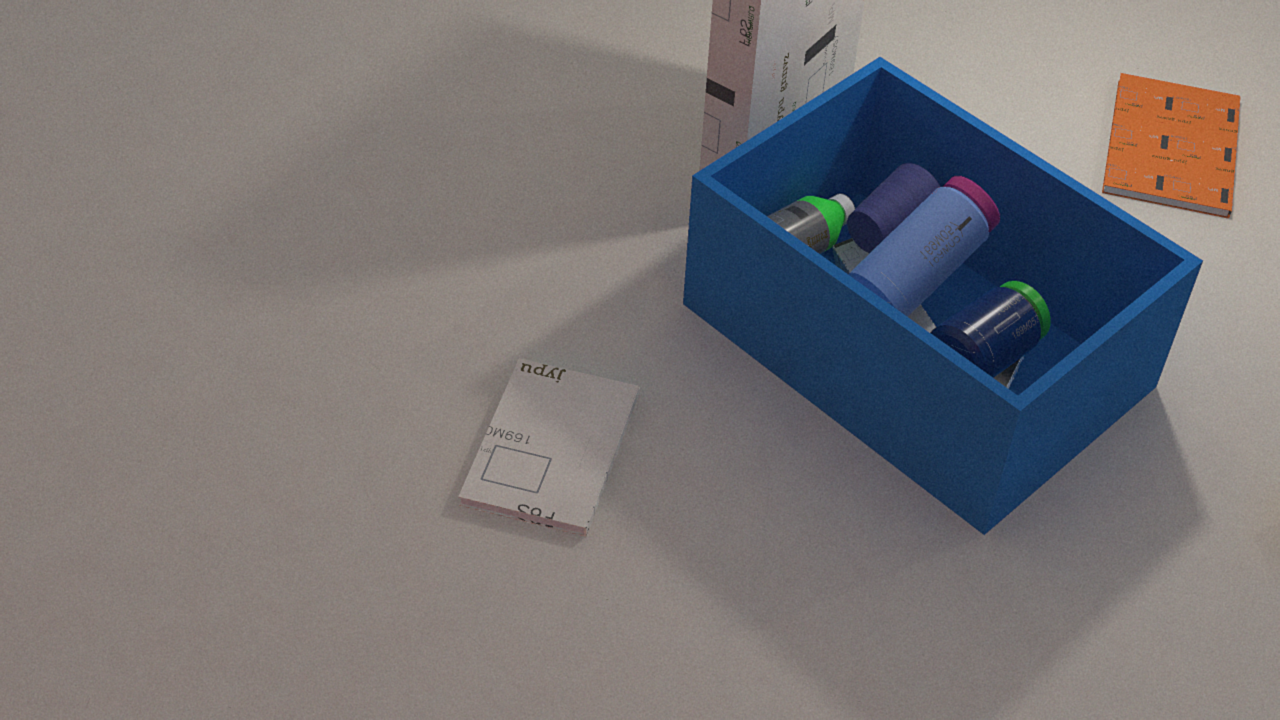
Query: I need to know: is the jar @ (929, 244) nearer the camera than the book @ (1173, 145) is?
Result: Yes.
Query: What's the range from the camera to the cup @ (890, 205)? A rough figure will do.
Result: 1.7 metres.
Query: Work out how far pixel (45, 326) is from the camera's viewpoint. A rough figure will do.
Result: 1.7 metres.
